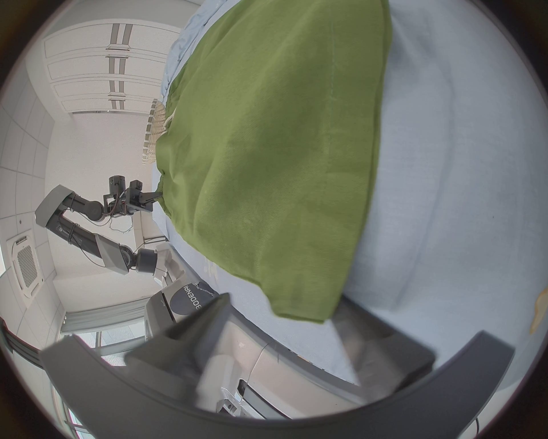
The estimated distance from the surface at (x=292, y=114) to the surface at (x=250, y=300) is 16 centimeters.
Given the surface at (x=204, y=276) and the surface at (x=368, y=193), the farther one from the lens is the surface at (x=204, y=276).
In camera coordinates, the surface at (x=360, y=205) has a depth of 6 centimeters.
The surface at (x=153, y=147) lies at roughly 41 centimeters from the camera.
